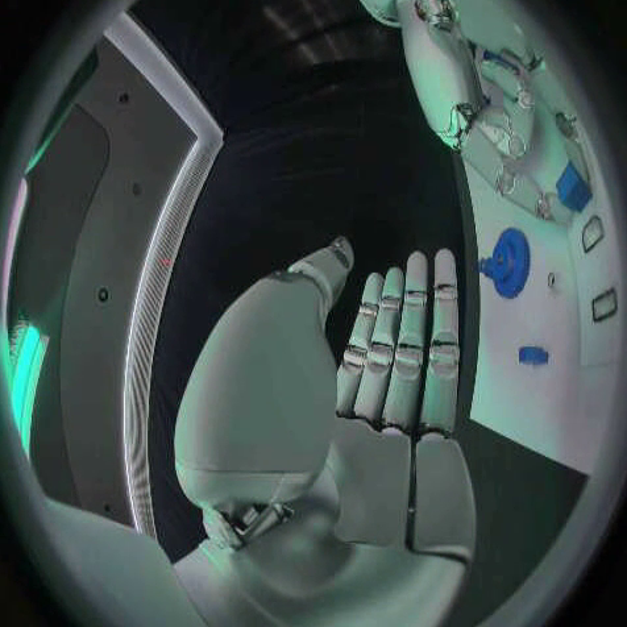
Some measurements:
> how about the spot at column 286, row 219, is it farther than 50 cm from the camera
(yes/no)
yes
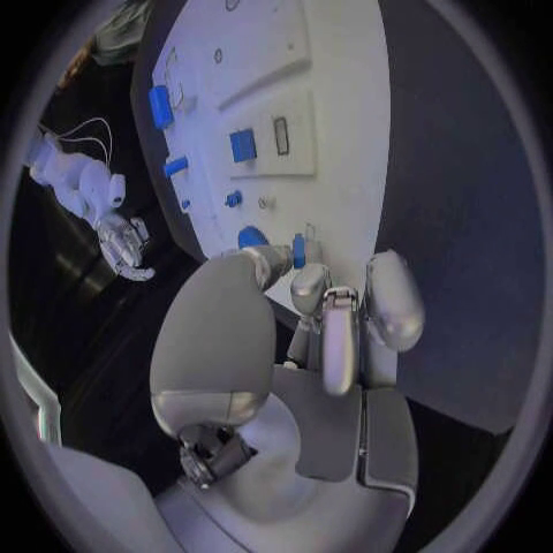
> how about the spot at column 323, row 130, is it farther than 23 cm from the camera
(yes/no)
no
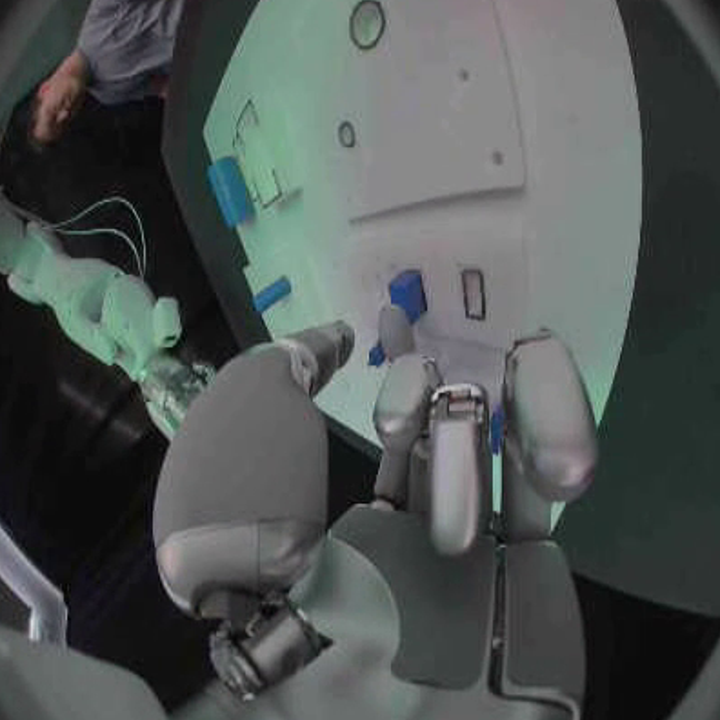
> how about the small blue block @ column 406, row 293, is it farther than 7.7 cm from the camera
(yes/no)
yes
